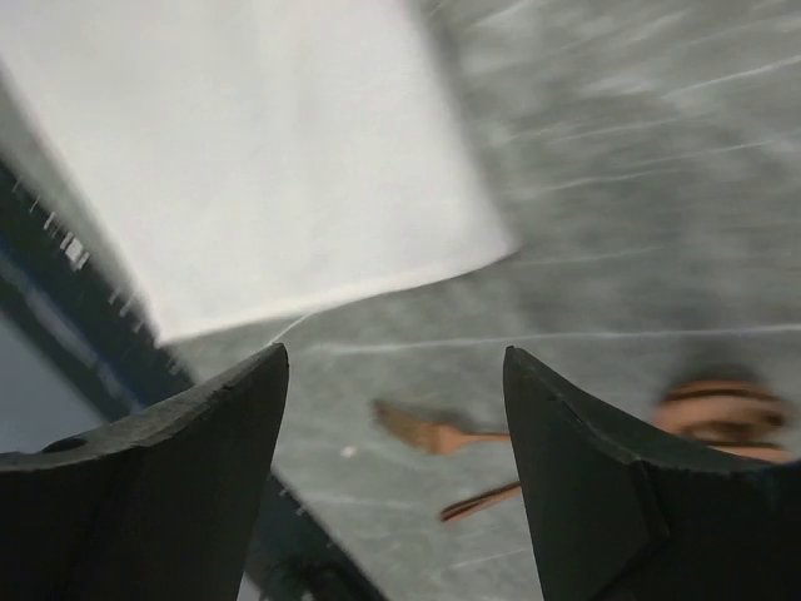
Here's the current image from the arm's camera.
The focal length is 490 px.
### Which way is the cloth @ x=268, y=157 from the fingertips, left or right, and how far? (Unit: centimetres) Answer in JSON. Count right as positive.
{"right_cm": -6.7}

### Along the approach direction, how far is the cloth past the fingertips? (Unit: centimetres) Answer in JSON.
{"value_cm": 13.0}

